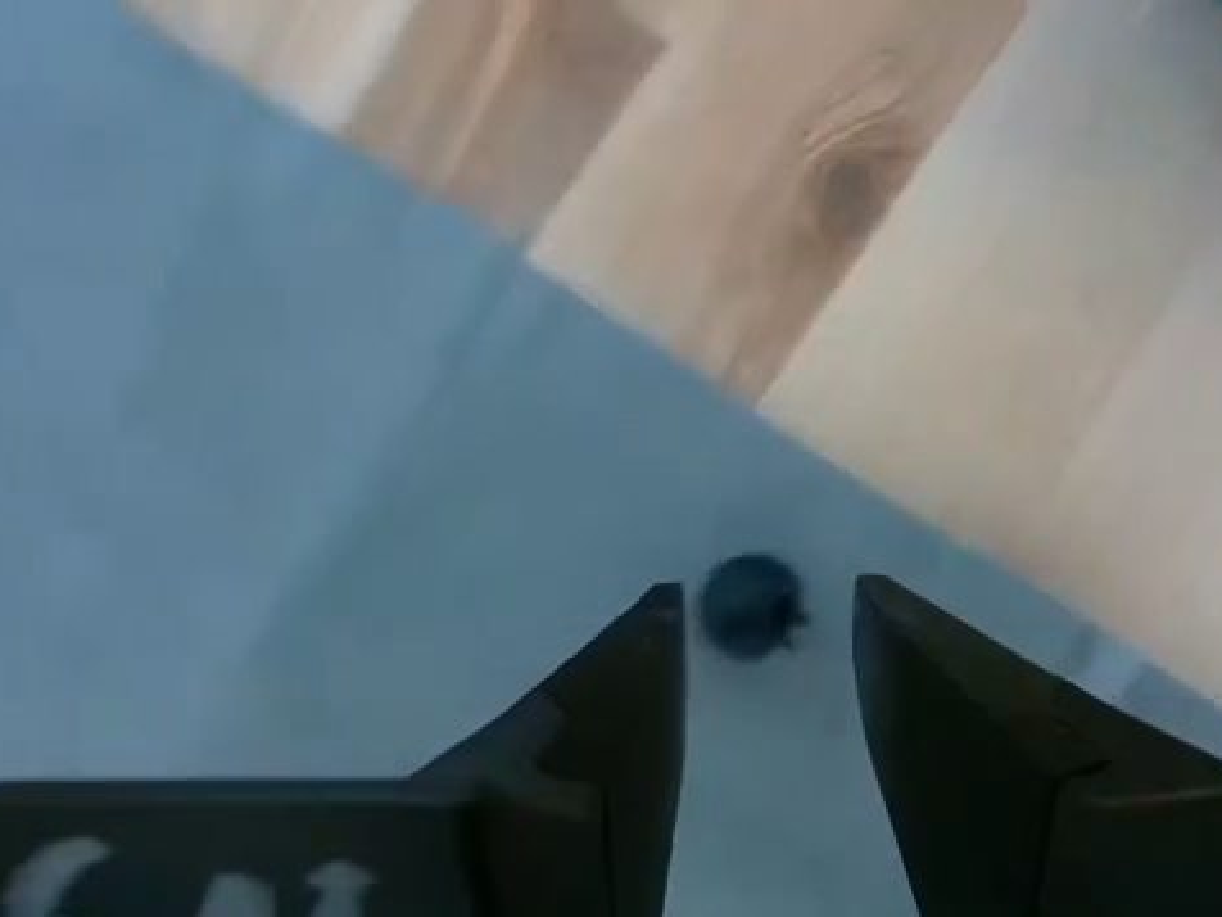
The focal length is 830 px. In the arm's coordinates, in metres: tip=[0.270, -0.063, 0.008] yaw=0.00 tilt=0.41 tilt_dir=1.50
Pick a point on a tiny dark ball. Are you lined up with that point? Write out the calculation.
Tiny dark ball: pixel (750, 615)
Going straight down, the gripper lands at: (751, 600)
Error right in the image ≈ 0.000 m
Error up in the image ≈ -0.002 m
Image right, in the arm's axes = (cos(yaw), sin(yaw)) = (cos(0.00), sin(0.00)) = (1.000, 0.000)
Image up, in the arm's axes = (-sin(yaw), cos(yaw)) = (0.000, 1.000)
Move = error right * image right + error up * image up = 0.000 * (1.000, 0.000) + (-0.002) * (0.000, 1.000) = (0.000, -0.002) m
Goal = tip + move = (0.270, -0.063) + (0.000, -0.002) = (0.270, -0.065) m
Distance to move = sqrt(0.000^2 + (-0.002)^2) = 0.002 m
Lined up (within 0.02 m)? 0.002 < 0.02, so yes
